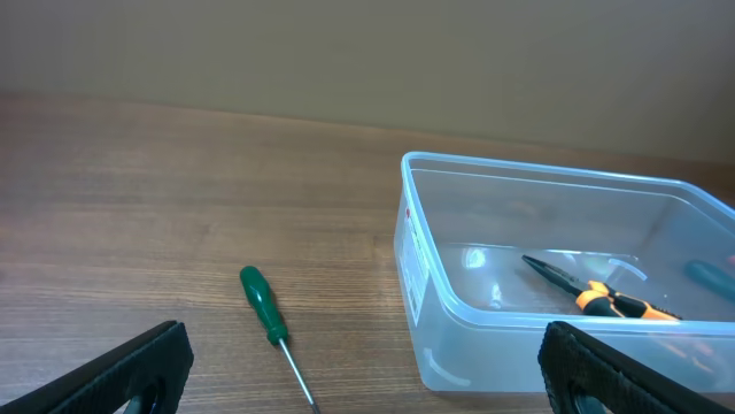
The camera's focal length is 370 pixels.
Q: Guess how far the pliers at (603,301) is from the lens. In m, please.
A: 0.322 m
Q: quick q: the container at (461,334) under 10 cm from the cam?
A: No
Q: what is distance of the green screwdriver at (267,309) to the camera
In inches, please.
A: 10.9 in
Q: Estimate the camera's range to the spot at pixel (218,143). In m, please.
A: 0.488 m
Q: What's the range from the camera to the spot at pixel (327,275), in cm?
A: 33.1 cm
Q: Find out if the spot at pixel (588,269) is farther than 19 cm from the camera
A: Yes
